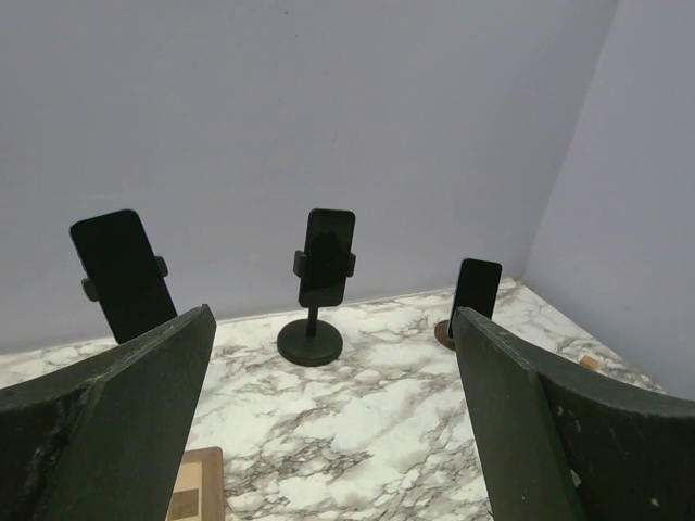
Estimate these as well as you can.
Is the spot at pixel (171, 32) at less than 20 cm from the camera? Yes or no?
no
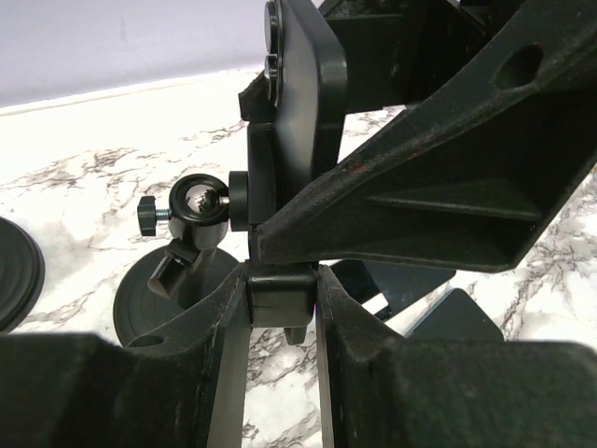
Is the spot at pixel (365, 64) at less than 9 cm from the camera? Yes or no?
no
